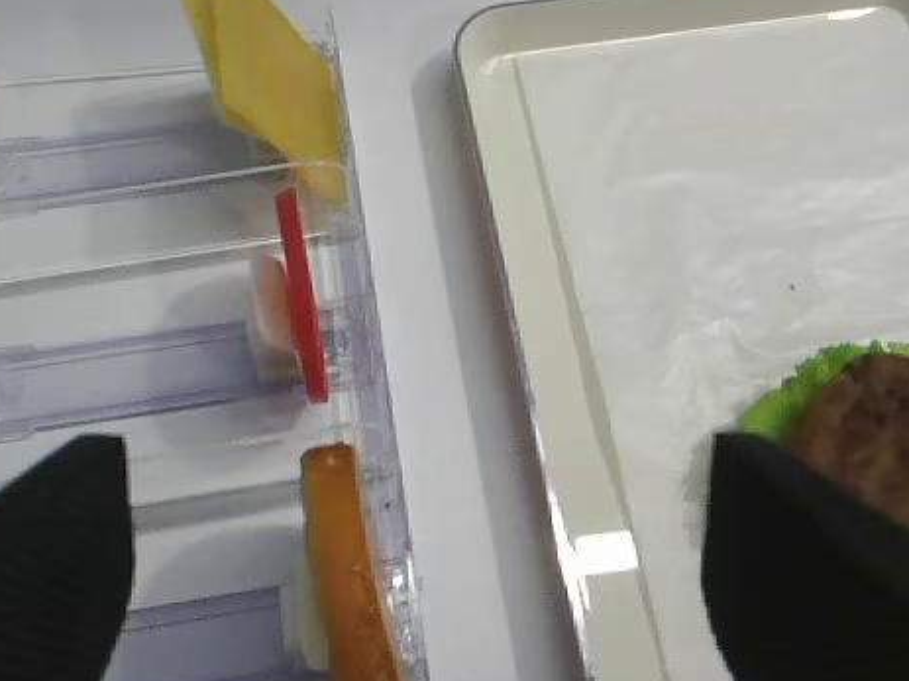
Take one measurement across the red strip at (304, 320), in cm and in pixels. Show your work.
True size ≈ 8.2 cm
Edges: (285, 191), (317, 401)
Apparent size = sqrt((317 - 285)^2 + (401 - 191)^2) = 212 px
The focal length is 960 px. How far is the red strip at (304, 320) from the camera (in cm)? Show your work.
Distance = focal length * true size / apparent size = 960 * 8.2 / 212 = 37.1 cm
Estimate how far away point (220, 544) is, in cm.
37.4
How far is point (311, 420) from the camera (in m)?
0.397
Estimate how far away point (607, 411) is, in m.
0.395
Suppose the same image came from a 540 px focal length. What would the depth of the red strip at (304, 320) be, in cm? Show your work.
Distance = focal length * true size / apparent size = 540 * 8.2 / 212 = 20.9 cm
